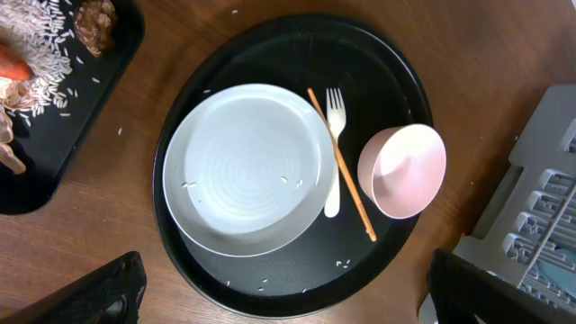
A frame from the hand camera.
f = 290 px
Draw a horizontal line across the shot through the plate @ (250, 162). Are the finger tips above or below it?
below

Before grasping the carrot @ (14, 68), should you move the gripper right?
nope

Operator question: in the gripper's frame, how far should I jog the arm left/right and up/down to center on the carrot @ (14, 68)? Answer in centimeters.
20.7 centimeters to the left / 4.0 centimeters up

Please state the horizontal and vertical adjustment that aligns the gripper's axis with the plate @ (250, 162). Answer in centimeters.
4.3 centimeters to the left / 7.0 centimeters down

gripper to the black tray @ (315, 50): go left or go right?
right

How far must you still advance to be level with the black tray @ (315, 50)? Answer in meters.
0.275 meters

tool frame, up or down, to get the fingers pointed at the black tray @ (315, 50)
up

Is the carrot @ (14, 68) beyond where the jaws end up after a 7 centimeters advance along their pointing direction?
yep

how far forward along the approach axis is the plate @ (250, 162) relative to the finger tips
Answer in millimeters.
219 millimeters

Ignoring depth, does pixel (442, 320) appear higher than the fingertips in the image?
nope

